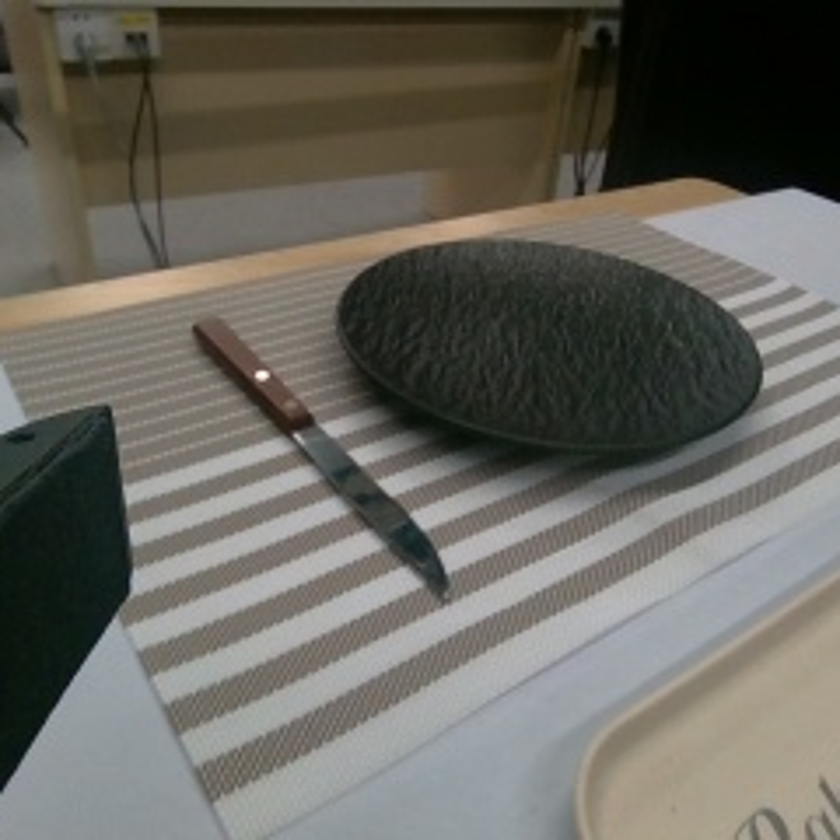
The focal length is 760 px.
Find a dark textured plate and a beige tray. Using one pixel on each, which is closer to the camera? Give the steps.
Dark textured plate: at (544, 341), depth ≈ 39.6 cm
Beige tray: at (827, 736), depth ≈ 22.1 cm
Depths: 22.1 < 39.6
Answer: beige tray
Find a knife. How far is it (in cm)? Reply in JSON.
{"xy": [222, 344], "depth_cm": 36.7}
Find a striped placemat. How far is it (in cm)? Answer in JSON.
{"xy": [316, 666], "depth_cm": 23.2}
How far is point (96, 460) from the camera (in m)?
0.083
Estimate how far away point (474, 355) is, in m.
0.378
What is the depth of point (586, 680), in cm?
23.5
